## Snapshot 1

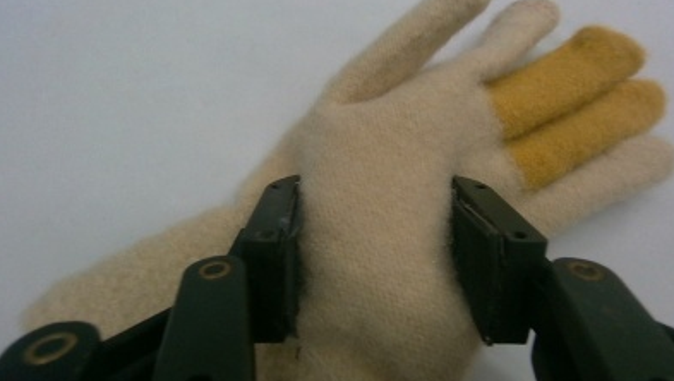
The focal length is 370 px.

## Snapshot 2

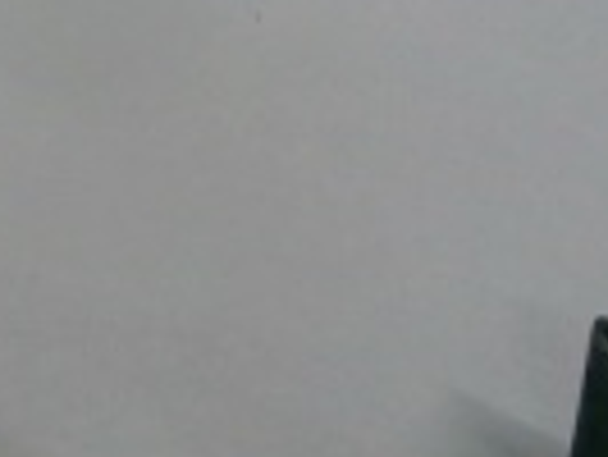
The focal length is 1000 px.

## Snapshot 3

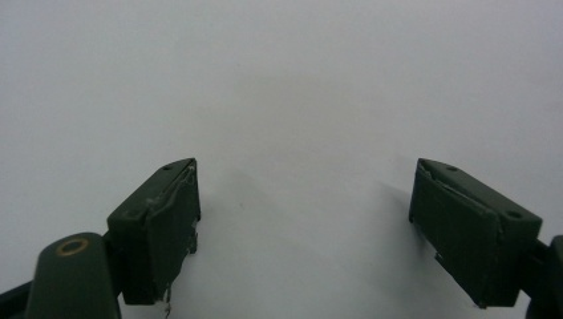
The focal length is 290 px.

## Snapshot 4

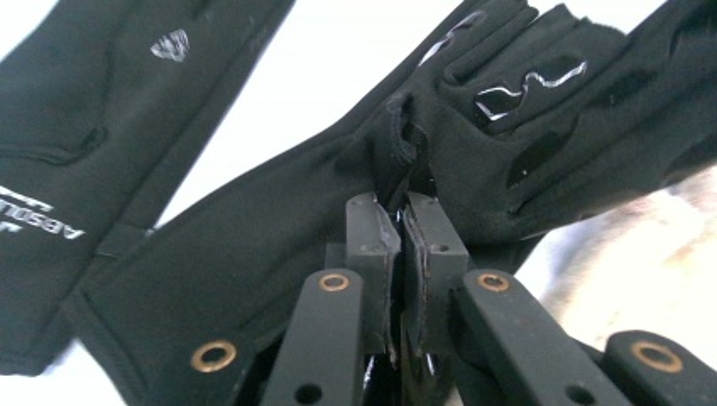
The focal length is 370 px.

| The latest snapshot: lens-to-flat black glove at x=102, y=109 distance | 5 in |
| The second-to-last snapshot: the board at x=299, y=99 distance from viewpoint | 5 in |
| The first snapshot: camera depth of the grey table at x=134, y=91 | 5 in |
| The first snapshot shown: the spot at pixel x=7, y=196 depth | 5 in |
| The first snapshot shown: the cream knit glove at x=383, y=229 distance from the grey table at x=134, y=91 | 4 in |
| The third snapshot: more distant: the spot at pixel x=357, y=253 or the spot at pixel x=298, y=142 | the spot at pixel x=298, y=142 |
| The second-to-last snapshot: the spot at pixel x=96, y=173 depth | 5 in |
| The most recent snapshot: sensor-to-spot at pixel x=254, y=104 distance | 6 in |
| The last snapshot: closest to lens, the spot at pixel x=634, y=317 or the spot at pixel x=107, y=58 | the spot at pixel x=634, y=317 |
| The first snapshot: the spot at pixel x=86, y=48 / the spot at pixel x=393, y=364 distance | 6 in |
